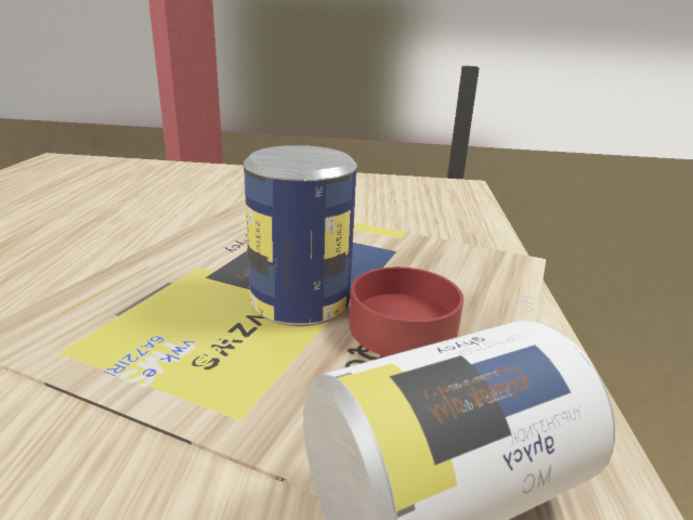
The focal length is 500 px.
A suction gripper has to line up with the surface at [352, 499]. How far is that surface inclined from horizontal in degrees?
90
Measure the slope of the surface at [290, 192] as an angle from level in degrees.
90
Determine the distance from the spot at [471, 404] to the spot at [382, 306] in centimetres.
18.5
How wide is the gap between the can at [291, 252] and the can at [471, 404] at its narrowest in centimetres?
10.9
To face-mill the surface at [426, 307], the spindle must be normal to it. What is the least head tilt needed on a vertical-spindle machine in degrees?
0
